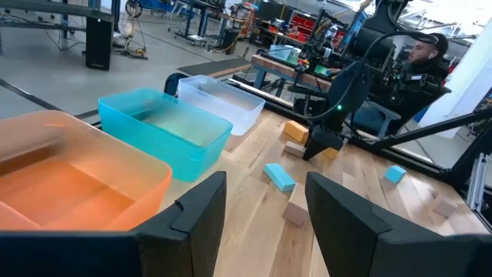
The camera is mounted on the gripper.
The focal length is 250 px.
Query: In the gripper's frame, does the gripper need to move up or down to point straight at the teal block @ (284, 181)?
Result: down
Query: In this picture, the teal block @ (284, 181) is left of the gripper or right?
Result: right
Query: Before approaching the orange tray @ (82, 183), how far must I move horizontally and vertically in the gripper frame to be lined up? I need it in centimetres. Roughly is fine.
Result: left by 21 centimeters / down by 10 centimeters
